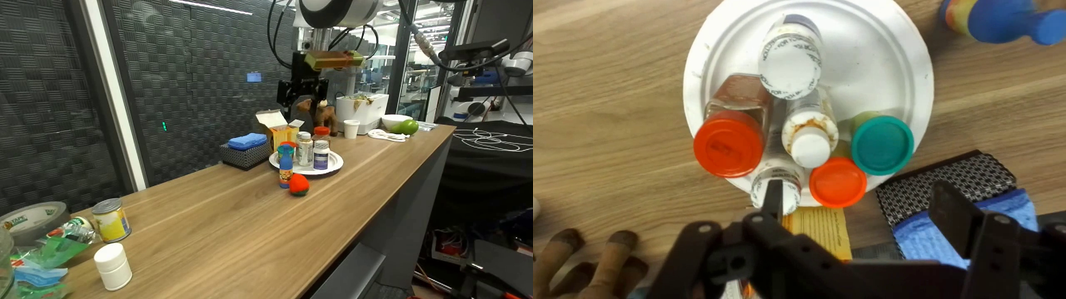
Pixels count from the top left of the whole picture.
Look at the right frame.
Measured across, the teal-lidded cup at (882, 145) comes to 5.0 cm.
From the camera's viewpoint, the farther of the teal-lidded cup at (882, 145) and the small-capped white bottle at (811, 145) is the teal-lidded cup.
